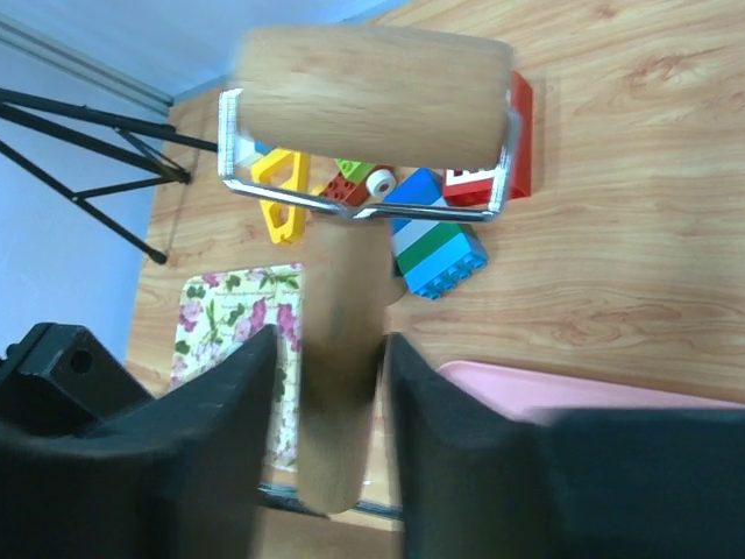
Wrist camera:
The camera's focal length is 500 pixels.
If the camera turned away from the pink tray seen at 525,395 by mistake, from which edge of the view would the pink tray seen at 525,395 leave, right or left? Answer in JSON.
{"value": "right"}

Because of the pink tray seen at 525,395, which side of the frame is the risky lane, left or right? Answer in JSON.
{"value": "right"}

